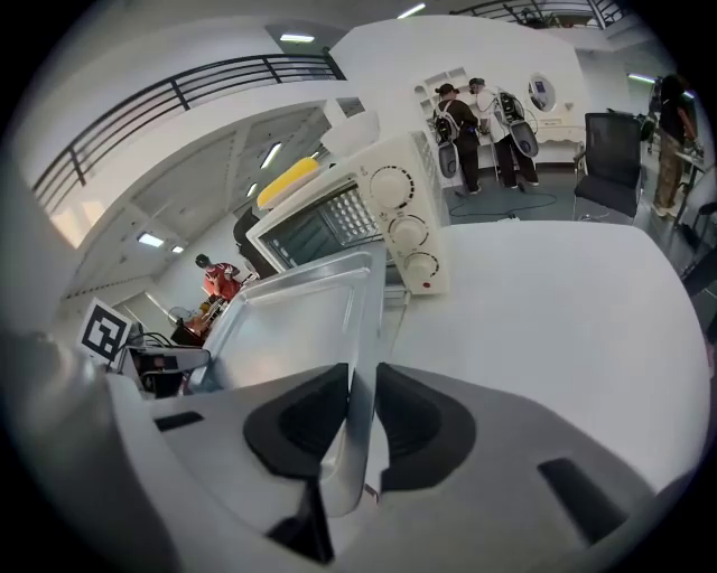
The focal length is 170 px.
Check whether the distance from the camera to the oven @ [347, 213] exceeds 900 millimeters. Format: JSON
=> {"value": false}
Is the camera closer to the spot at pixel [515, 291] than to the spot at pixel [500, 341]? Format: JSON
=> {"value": false}
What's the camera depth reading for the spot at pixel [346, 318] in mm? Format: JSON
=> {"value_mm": 155}
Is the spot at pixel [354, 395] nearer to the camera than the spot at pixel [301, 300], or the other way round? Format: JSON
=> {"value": "spot at pixel [354, 395]"}
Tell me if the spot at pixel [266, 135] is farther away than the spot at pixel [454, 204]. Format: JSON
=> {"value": true}
